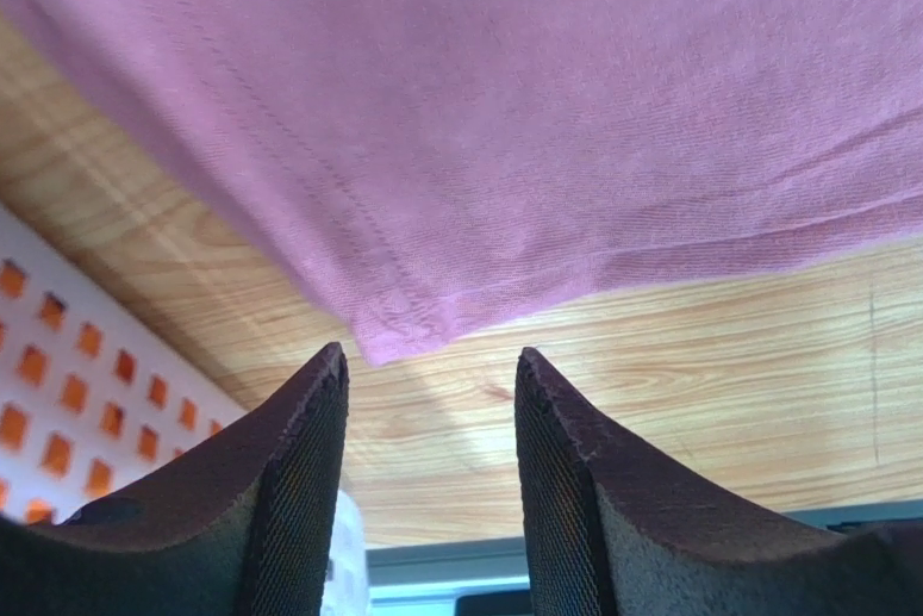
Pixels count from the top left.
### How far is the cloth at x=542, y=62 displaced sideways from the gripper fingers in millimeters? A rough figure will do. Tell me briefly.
From here, 18 millimeters to the right.

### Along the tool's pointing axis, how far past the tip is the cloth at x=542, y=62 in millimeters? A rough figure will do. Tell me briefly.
Roughly 24 millimeters.

